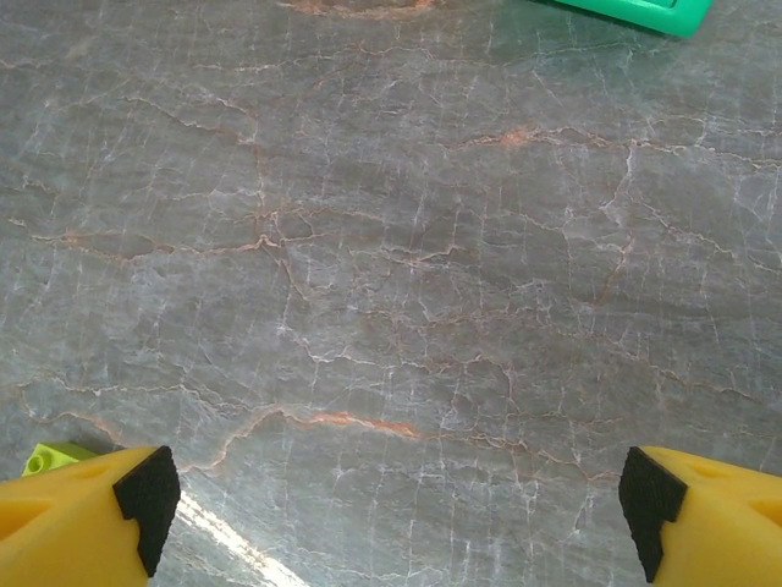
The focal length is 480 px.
I'm the arm. In my wrist camera, how far is the green container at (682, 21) above or below where I'm pointing?
0.089 m up.
Is the lime green lego at (47, 457) positioned to the left or right of the gripper in this frame?
Left.
For alignment with the green container, would you move the gripper left or right?
Right.
How far in front of the end effector tip, along its axis, is the green container?
0.201 m.
